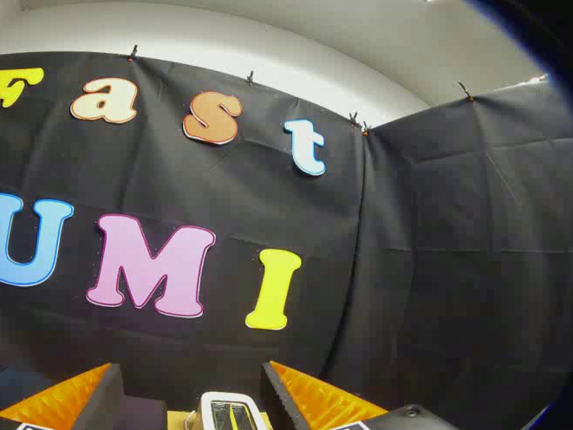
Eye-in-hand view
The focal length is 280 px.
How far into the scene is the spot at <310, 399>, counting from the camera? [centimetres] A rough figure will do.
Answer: 10 centimetres from the camera.
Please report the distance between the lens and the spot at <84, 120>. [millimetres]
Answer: Maybe 740 millimetres.
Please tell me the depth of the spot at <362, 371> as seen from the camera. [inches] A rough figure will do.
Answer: Looks like 36 inches.
